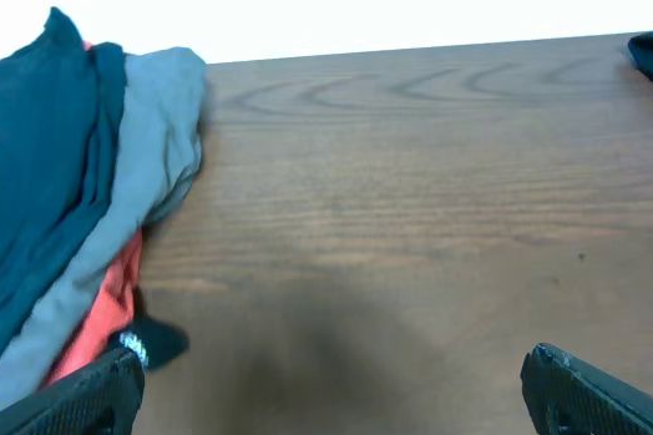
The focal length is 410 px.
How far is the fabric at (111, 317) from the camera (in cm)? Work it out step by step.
Real size ≈ 2.4 cm
Endpoints: (92, 306), (126, 325)
Size in the image = √((126 − 92)² + (325 − 306)²) = 39 px
Distance = focal length × real size / size in the image = 410 × 2.4 / 39 = 25.2 cm
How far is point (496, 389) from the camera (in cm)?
26.6
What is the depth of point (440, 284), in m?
0.317
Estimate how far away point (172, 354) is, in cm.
27.0
